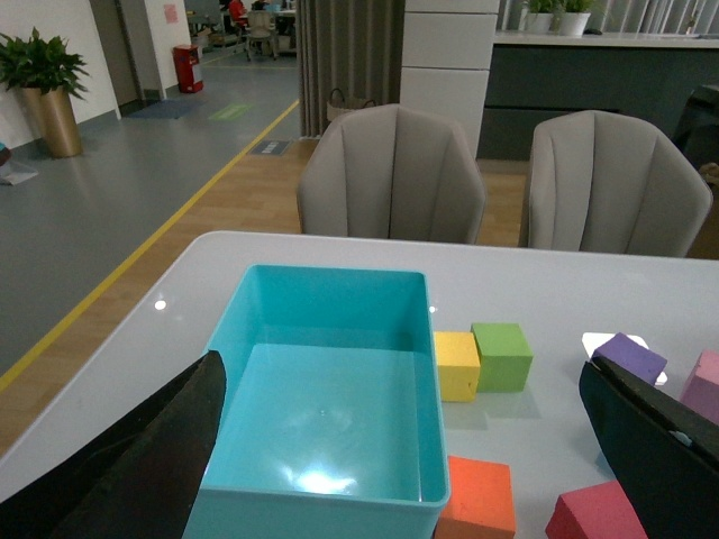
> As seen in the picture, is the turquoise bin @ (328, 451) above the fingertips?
No.
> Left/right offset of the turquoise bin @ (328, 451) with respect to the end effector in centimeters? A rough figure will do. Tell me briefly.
4 cm to the left or so.
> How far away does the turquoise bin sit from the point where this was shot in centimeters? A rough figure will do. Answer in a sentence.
That's 48 cm.
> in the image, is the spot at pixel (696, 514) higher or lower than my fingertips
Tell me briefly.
The spot at pixel (696, 514) is lower in the image.
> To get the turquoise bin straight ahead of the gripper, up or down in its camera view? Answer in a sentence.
Camera frame says down.
